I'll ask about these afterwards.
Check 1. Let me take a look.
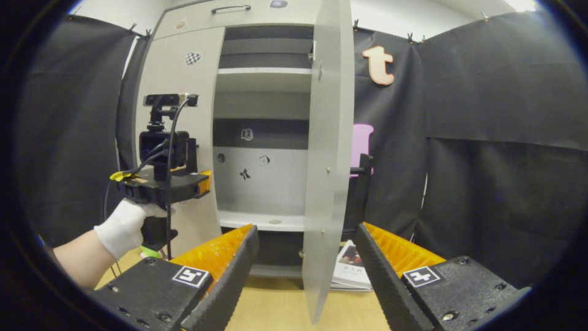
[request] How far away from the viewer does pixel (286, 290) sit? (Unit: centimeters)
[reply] 62.5
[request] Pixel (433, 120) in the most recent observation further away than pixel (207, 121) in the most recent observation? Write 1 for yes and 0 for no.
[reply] 1
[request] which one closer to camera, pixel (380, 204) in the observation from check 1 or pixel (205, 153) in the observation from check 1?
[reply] pixel (205, 153) in the observation from check 1
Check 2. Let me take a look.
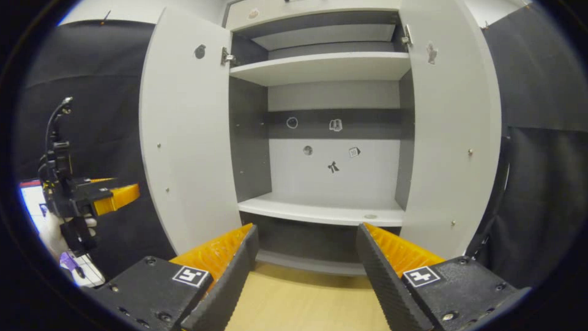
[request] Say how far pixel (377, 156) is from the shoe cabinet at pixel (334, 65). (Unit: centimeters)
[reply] 39.6
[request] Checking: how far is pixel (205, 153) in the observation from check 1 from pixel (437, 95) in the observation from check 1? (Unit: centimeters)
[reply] 121.1
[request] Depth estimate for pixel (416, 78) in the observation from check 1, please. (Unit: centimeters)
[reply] 92.3
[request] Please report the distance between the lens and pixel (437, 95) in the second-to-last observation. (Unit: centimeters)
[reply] 85.1
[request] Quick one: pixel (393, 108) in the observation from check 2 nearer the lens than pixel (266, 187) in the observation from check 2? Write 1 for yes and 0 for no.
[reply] 1
